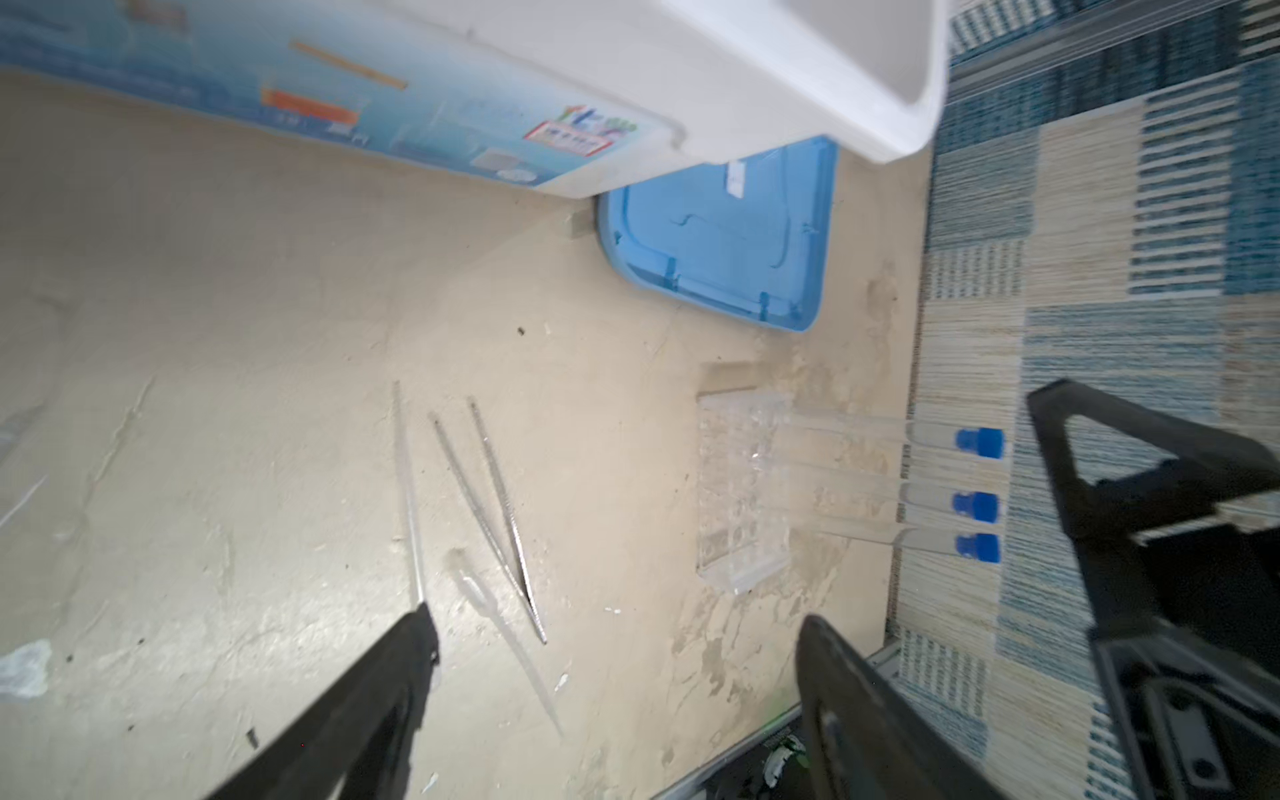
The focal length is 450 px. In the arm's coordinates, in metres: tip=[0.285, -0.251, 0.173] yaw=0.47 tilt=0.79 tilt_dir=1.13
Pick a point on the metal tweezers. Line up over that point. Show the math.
Metal tweezers: at (495, 473)
Going straight down, the gripper lands at: (405, 496)
Offset right in the image: about 0.045 m
Offset up in the image: about 0.005 m
Image right, in the arm's axes = (cos(yaw), sin(yaw)) = (cos(0.47), sin(0.47)) = (0.892, 0.453)
Image up, in the arm's axes = (-sin(yaw), cos(yaw)) = (-0.453, 0.892)
Move = offset right * image right + offset up * image up = 0.045 * (0.892, 0.453) + 0.005 * (-0.453, 0.892) = (0.038, 0.025) m
Goal = tip + move = (0.285, -0.251) + (0.038, 0.025) = (0.323, -0.226) m
Length of the move = sqrt(0.038^2 + 0.025^2) = 0.045 m
Lined up to begin with (within 0.02 m)? 0.045 >= 0.02, so no
